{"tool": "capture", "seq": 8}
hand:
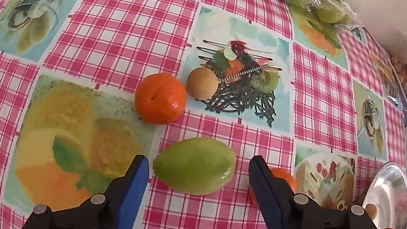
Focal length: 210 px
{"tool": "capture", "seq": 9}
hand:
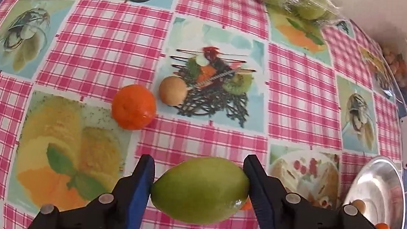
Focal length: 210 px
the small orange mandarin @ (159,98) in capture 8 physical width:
3.6 cm
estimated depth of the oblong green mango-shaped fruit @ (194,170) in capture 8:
12.1 cm
